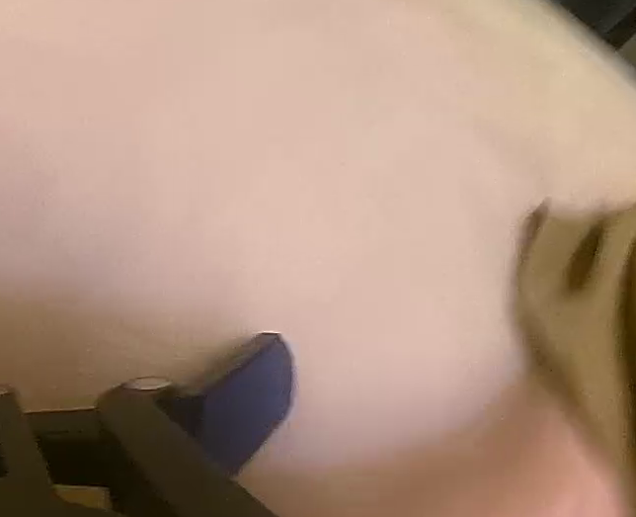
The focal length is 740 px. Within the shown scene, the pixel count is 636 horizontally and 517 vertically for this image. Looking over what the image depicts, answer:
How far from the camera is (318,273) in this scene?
0.607 feet

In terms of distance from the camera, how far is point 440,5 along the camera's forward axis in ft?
0.869

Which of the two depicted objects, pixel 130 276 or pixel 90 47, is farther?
pixel 90 47

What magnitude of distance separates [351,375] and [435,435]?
0.081ft

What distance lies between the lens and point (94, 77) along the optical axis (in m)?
0.181

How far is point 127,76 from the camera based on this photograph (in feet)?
0.608

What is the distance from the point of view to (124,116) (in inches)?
7.11

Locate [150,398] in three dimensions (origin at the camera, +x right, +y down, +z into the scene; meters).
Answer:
(-0.024, 0.020, 0.102)

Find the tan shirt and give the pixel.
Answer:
[617, 301]

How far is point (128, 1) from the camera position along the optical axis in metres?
0.197

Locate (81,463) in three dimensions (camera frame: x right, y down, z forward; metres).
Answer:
(-0.033, 0.027, 0.093)

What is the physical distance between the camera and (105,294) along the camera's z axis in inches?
6.06

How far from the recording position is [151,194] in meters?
0.174

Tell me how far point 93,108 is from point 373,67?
9.6cm

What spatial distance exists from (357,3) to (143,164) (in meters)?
0.107

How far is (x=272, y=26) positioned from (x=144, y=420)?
0.154m
